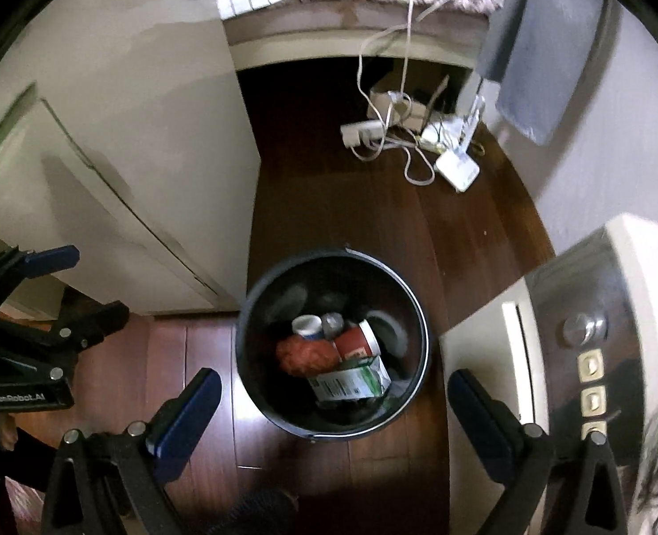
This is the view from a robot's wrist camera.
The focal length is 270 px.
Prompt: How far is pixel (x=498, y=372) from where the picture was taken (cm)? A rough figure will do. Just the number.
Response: 27

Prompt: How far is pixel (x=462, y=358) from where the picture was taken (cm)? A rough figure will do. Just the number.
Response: 39

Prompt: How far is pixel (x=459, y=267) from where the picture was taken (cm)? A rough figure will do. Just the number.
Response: 60

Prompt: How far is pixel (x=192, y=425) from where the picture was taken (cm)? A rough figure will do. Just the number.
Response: 8

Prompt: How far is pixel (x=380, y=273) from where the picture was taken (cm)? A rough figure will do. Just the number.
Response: 35

